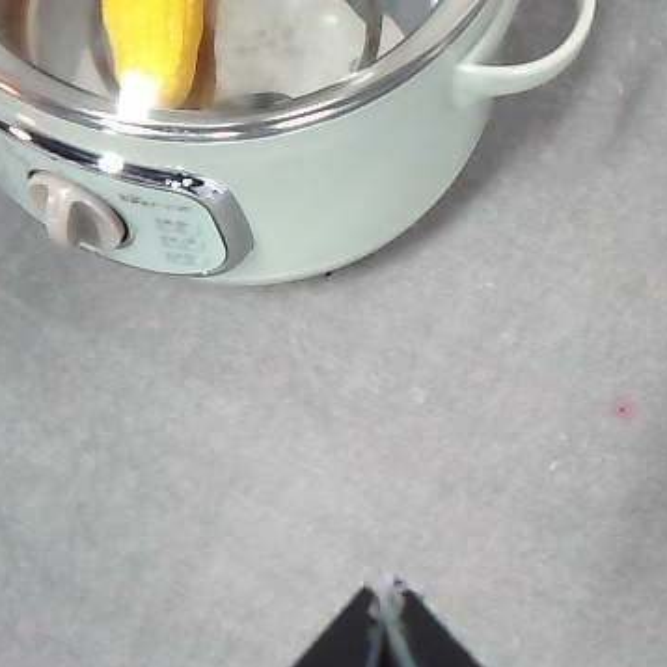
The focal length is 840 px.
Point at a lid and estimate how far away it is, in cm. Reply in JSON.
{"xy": [250, 56], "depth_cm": 40.0}
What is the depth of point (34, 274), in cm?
41.2
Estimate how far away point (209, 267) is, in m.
0.350
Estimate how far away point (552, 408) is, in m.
0.407
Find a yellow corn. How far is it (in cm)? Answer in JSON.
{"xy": [151, 53], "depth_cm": 34.0}
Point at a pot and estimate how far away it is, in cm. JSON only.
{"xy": [306, 177], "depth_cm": 31.5}
